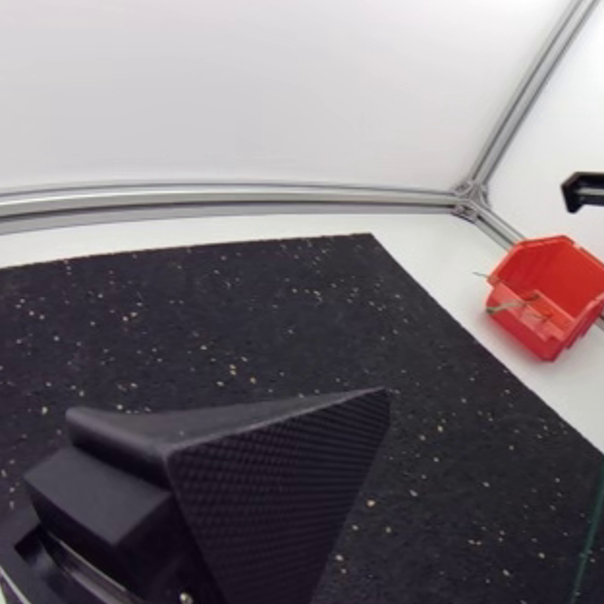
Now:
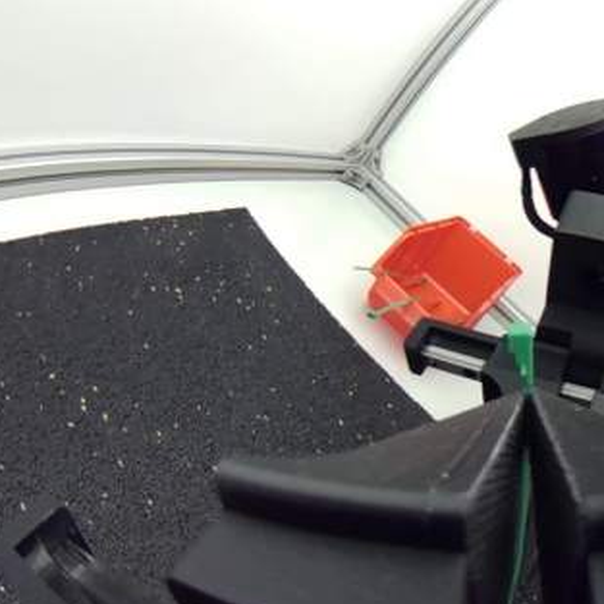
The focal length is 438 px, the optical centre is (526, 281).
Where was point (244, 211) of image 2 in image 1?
[369, 236]
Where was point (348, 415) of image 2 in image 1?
[470, 395]
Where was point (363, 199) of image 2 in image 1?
[475, 230]
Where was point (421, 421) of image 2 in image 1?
[535, 405]
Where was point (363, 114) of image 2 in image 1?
[468, 153]
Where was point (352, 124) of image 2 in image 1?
[459, 160]
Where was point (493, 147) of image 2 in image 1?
hidden
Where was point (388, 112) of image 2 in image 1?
[491, 150]
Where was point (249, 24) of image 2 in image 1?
[359, 76]
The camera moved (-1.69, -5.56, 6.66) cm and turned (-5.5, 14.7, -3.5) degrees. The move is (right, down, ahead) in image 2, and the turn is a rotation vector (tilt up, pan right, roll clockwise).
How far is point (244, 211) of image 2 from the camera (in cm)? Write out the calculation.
Same point in image 1: (369, 236)
Lens distortion: too large to triangulate
Depth: about 49.0 cm
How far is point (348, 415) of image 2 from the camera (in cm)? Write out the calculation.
Same point in image 1: (470, 395)
Lens distortion: too large to triangulate
Depth: about 39.0 cm
